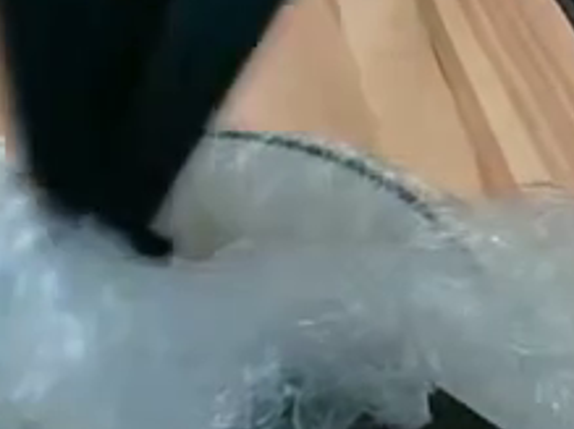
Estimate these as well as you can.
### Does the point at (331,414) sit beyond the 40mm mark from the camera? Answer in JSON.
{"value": true}

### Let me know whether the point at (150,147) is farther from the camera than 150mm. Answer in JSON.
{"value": false}

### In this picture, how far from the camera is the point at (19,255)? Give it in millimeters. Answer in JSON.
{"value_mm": 96}

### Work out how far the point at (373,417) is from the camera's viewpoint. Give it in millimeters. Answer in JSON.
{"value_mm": 85}

